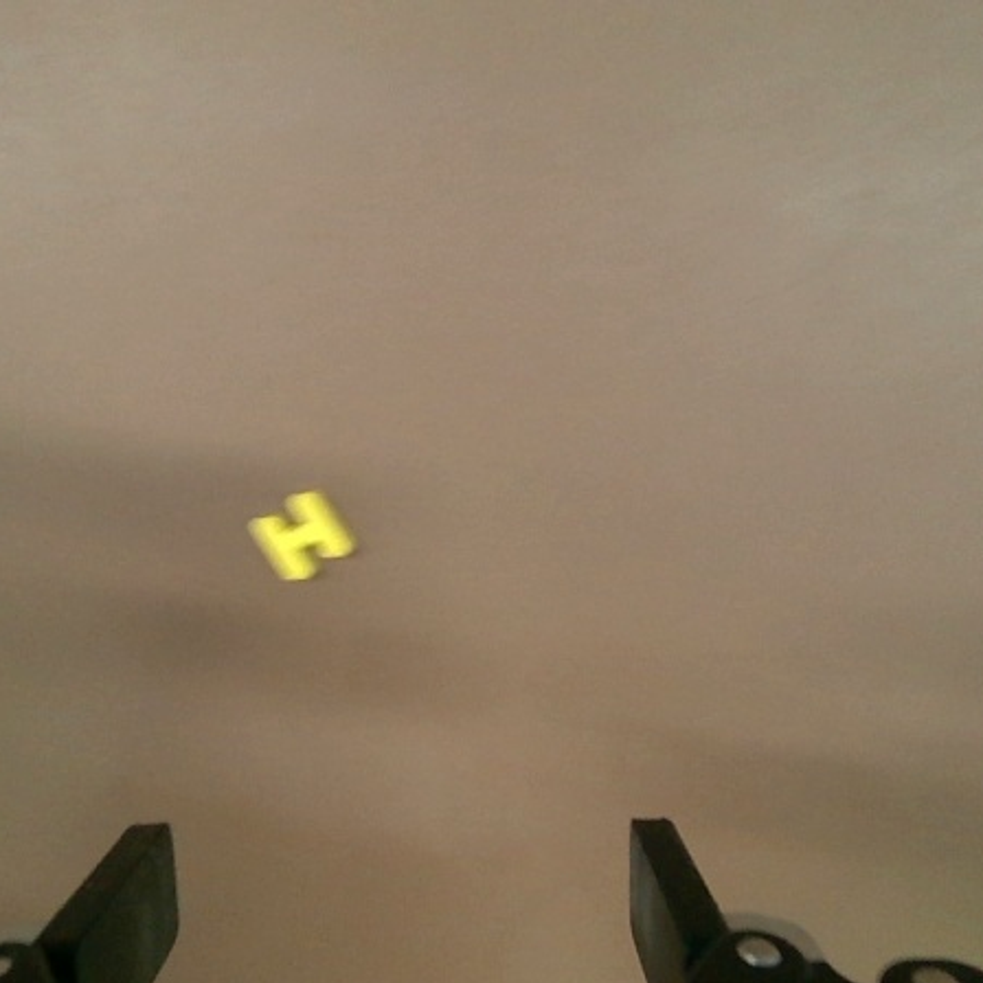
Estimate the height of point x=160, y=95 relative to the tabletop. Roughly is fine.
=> Point x=160, y=95 is 0.00m above the tabletop.
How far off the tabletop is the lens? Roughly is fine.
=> The lens's height over the tabletop is 0.36m.
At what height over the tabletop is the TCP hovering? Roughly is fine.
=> To bring its tips level with the tabletop, the hand must descend 0.22m.
